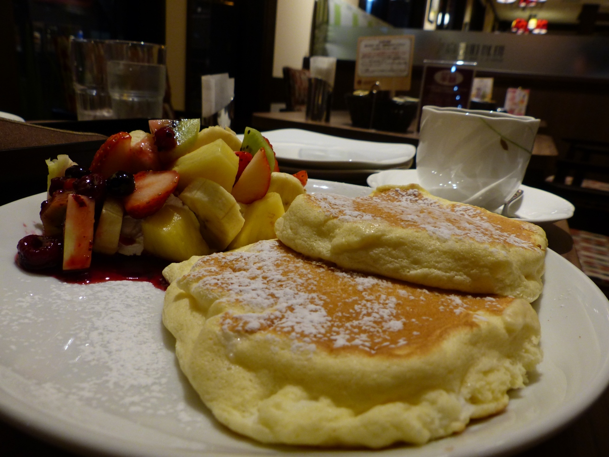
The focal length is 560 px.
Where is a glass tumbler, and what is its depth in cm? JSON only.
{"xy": [136, 78], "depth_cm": 58.9}
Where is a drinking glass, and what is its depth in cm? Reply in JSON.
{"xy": [90, 79], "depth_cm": 62.6}
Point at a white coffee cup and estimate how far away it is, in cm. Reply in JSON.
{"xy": [474, 153], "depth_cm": 38.3}
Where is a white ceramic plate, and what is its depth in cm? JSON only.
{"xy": [526, 209], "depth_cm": 38.7}
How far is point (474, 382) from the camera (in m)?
0.215
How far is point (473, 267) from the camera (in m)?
0.253
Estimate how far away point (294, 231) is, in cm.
28.4
